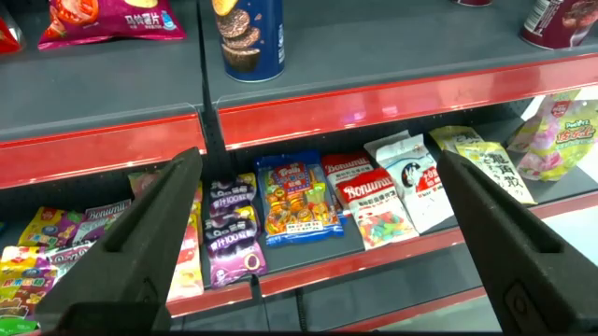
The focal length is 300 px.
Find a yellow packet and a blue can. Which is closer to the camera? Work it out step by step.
Yellow packet: at (449, 135), depth ≈ 83.2 cm
Blue can: at (248, 18), depth ≈ 25.7 cm
Compare the depths: 25.7 < 83.2
Closer: blue can
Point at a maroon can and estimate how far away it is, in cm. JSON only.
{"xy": [562, 19], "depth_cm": 33.1}
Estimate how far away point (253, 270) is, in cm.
58.6
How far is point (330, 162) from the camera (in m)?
0.766
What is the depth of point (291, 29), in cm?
38.1
